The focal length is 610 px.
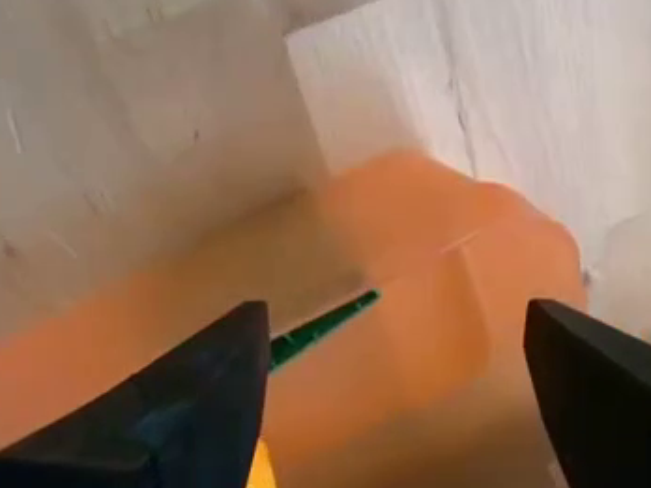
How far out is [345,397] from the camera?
234 millimetres

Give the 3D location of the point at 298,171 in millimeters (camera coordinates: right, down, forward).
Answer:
(-8, -22, 188)

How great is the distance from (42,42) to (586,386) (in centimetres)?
14.7

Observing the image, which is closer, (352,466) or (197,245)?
(197,245)

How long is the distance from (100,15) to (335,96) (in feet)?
0.22

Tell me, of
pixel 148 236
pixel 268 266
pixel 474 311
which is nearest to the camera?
pixel 268 266

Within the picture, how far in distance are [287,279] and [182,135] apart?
0.06 m

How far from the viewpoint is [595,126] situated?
0.21 m

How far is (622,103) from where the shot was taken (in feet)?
0.67

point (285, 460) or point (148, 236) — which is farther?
point (285, 460)

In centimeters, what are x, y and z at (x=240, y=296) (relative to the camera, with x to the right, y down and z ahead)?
(-2.2, 1.3, 15.6)

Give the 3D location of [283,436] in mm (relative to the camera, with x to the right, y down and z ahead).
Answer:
(-16, 74, 235)

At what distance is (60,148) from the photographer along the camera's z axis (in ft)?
0.55

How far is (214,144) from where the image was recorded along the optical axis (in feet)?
0.58

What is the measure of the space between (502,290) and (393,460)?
0.283 feet

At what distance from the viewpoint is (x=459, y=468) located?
0.25 m

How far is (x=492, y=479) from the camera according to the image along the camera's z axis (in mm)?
246

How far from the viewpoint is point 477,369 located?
0.802 ft

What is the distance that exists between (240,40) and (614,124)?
132 millimetres

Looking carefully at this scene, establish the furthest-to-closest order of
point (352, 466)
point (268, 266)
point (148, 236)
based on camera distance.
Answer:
point (352, 466)
point (148, 236)
point (268, 266)

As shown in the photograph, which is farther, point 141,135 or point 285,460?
point 285,460

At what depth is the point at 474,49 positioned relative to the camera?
18.3 centimetres

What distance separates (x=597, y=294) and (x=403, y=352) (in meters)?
0.09
